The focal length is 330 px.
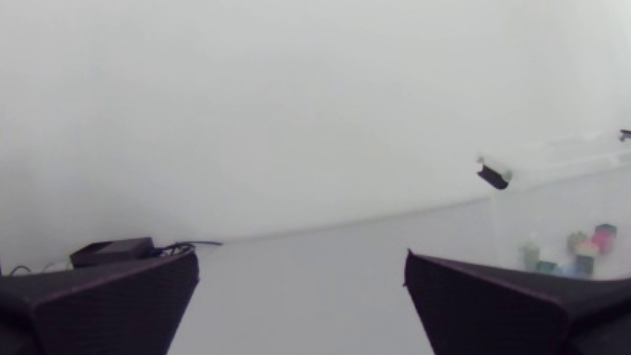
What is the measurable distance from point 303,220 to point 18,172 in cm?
106.0

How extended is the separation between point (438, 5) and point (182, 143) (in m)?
0.735

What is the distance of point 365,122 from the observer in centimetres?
76.0

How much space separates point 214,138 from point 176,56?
0.243 m

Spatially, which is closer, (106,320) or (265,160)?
(106,320)

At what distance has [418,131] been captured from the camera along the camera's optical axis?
2.483ft

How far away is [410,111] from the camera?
75.0 cm

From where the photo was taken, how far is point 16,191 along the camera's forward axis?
854 mm

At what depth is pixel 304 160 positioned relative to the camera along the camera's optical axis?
0.784 m

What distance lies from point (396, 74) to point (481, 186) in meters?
0.357

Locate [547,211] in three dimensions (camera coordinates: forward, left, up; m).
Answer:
(0.310, -0.267, -0.039)

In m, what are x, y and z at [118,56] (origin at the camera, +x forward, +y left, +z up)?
(0.756, 0.545, 0.340)

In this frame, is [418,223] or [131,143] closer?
[418,223]

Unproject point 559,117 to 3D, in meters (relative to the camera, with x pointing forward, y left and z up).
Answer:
(0.724, -0.680, 0.165)

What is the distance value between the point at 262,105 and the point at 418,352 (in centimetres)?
62.7

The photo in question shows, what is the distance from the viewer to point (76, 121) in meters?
0.795

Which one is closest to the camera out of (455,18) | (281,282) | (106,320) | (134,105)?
(106,320)

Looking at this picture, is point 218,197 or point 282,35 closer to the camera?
point 282,35

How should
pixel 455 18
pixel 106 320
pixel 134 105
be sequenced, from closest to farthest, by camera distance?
pixel 106 320, pixel 455 18, pixel 134 105

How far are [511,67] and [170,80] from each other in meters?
0.880

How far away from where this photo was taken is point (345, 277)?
536 millimetres

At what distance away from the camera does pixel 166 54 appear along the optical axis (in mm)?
751

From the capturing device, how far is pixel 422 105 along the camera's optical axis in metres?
0.745
